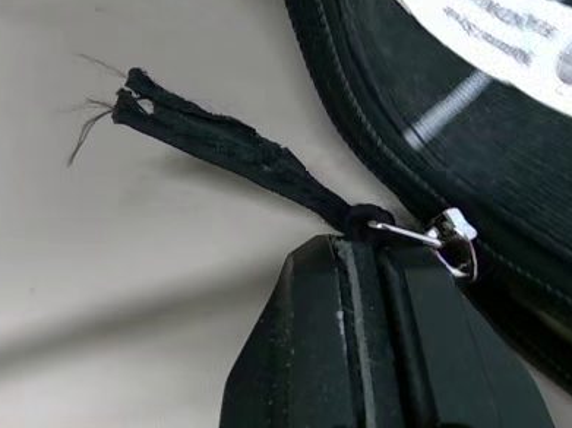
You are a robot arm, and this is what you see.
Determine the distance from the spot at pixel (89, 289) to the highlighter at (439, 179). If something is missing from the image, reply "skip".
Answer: skip
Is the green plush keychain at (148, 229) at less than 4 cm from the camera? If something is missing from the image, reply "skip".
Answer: skip
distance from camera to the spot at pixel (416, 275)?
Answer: around 7.3 cm
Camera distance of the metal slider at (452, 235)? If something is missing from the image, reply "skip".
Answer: around 8.9 cm
